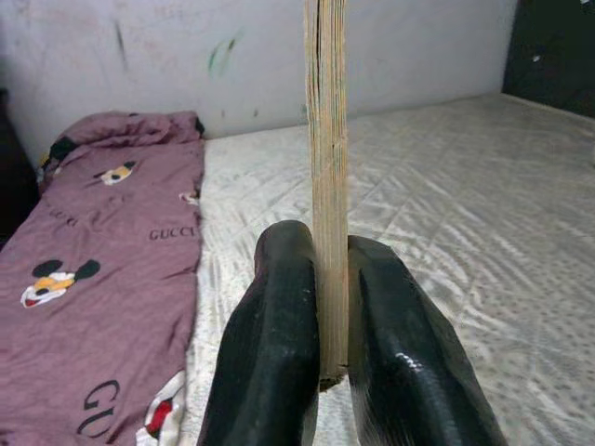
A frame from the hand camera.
Operator: Find the distance between the surface at (x=133, y=27) and the camera. Answer in centimetres.
Robot: 118.8 cm
Operator: Find the depth of the surface at (x=252, y=223). Answer in centimetres.
Robot: 85.4 cm
Operator: camera to the surface at (x=463, y=175) distance pls
Answer in centimetres.
Robot: 96.5 cm
Operator: How far does the surface at (x=34, y=217) sit from the surface at (x=489, y=169)? Answer in centimetres.
Robot: 115.5 cm
